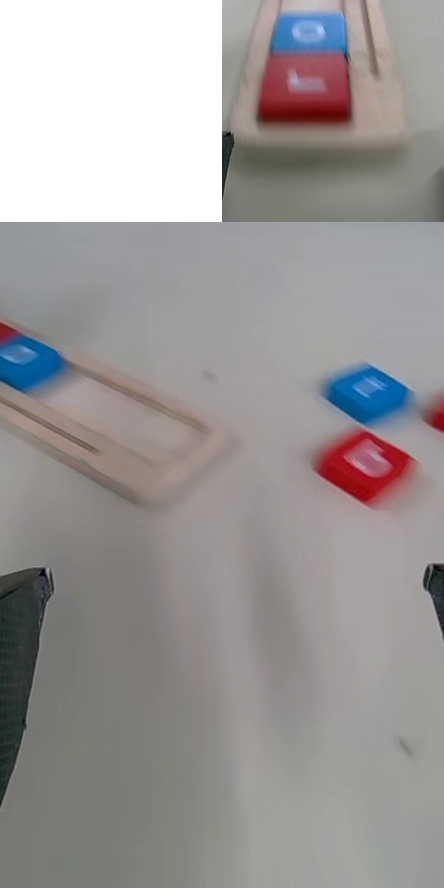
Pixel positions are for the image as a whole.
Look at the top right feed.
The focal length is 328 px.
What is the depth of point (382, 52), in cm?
12.4
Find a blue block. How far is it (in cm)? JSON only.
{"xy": [309, 32], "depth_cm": 12.7}
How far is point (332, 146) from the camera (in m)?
0.10
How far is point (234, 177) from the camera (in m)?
0.10
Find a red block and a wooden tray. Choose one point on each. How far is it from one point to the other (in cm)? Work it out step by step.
Red block: pixel (304, 86), depth ≈ 10.5 cm
Wooden tray: pixel (318, 132), depth ≈ 10.1 cm
Gap in the image plane ≈ 1.5 cm
Depth gap = 10.5 − 10.1 = 0.4 cm
Straight-line distance = √(gap in the image plane² + depth gap²) = √(1.5² + 0.4²) = 1.6 cm
